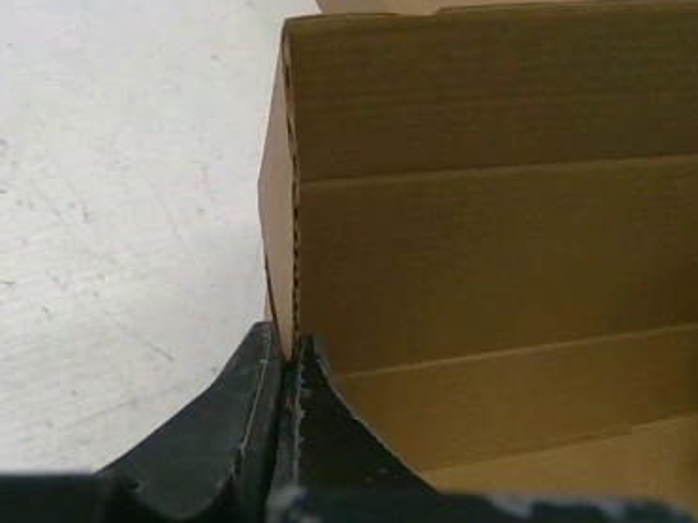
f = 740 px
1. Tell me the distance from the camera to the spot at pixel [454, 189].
around 0.162 m
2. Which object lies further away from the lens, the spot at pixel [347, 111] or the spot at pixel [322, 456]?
the spot at pixel [347, 111]
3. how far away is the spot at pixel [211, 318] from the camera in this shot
around 0.271 m
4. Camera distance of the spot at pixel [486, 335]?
around 0.218 m
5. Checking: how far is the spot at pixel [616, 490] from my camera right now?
around 0.262 m
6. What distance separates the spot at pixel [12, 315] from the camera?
around 0.255 m
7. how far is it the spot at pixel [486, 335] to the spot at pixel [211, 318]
around 0.105 m
